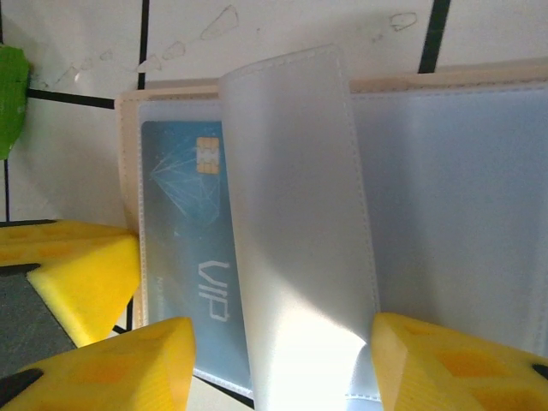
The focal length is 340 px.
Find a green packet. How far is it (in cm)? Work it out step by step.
Position in the image: (14, 64)
Edges: (14, 48), (14, 143)
Apparent span = 143 - 48 = 95 px
True span ≈ 4.4 cm
Depth = focal length * true span / apparent span = 340 * 4.4 / 95 = 15.7 cm
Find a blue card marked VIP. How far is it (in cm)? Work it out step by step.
Position in the image: (189, 239)
Edges: (173, 122), (202, 371)
Apparent span = sqrt((202 - 173)^2 + (371 - 122)^2) = 251 px
True span ≈ 8.7 cm
Depth = focal length * true span / apparent span = 340 * 8.7 / 251 = 11.8 cm
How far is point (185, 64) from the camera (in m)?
0.117
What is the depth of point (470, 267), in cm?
7.9
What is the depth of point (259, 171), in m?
0.088
